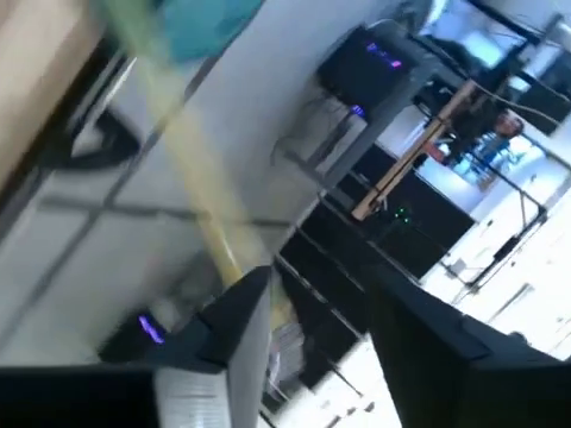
what is distance of pixel (117, 199) to the camera
a) 1.90 metres b) 8.05 metres c) 3.91 metres d) 0.92 metres
a
Which one is farther, camera-wise: pixel (132, 197) or pixel (104, 314)?
a) pixel (104, 314) b) pixel (132, 197)
a
What's the depth to pixel (12, 288)?
a) 1.21 metres b) 0.83 metres c) 1.77 metres
c
Work out how much farther pixel (108, 264) lies from the camera than pixel (223, 81) does.
a) 0.94 metres b) 0.20 metres c) 0.44 metres
c
Pixel (253, 71) — depth?
a) 6.20 metres b) 3.51 metres c) 1.98 metres
c
